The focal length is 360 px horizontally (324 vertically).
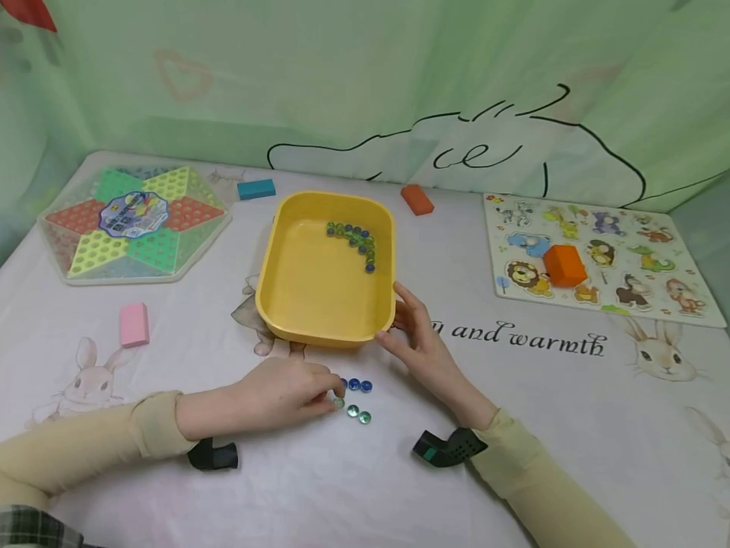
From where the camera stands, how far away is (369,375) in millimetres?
441

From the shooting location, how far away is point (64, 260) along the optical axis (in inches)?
17.57

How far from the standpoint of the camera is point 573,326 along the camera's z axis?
1.763 ft

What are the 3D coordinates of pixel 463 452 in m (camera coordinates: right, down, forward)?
(0.094, 0.191, 0.376)

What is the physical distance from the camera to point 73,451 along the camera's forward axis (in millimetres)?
264

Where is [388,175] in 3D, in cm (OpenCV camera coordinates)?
(3.9, -18.5, 63.6)

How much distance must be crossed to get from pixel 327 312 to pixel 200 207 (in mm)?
273

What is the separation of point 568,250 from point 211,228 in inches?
20.17

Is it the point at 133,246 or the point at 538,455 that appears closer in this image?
the point at 538,455

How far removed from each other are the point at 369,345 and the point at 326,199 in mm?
236

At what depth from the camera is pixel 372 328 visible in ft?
1.537

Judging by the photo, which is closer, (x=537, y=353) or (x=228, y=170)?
(x=537, y=353)

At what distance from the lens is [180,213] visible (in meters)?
0.526

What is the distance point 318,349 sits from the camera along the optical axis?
45.1cm

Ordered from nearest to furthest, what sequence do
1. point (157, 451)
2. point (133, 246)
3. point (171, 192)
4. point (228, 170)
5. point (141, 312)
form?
point (157, 451), point (141, 312), point (133, 246), point (171, 192), point (228, 170)

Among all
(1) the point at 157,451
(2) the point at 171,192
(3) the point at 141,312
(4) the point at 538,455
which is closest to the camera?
(1) the point at 157,451

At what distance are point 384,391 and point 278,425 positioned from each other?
145 millimetres

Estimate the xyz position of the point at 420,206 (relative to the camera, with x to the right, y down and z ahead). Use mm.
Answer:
(87, -120, 606)

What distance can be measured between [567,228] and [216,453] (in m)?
0.616

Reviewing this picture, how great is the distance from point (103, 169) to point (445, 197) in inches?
23.17

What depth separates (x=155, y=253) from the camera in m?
0.479

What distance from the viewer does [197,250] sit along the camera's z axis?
1.638ft

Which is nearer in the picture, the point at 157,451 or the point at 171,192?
the point at 157,451
